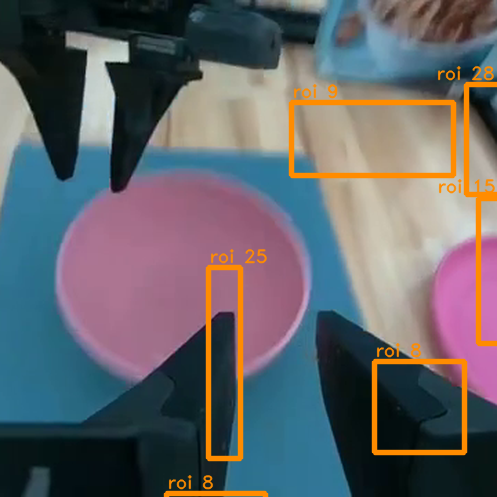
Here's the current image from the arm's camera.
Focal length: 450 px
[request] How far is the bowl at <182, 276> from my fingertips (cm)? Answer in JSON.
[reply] {"result_cm": 20.4}
